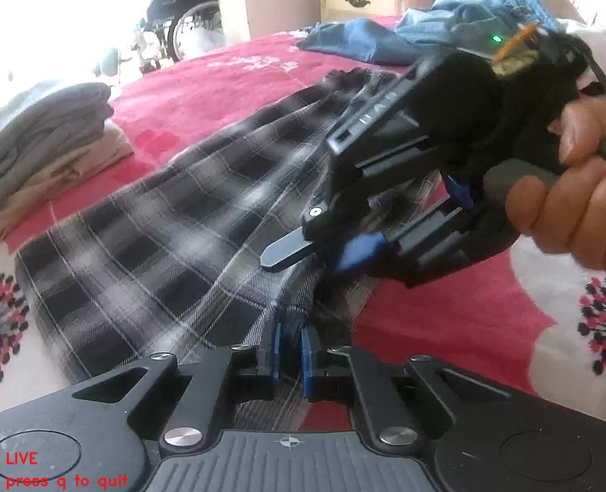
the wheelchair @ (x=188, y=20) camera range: 180 cm
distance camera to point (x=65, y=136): 33 cm
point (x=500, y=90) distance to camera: 14 cm
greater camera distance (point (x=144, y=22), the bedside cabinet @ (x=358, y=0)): point (x=144, y=22)
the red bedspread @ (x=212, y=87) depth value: 52 cm
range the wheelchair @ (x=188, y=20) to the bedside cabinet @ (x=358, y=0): 102 cm
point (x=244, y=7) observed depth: 159 cm
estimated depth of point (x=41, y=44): 171 cm
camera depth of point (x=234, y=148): 32 cm
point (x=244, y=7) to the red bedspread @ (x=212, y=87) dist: 146 cm
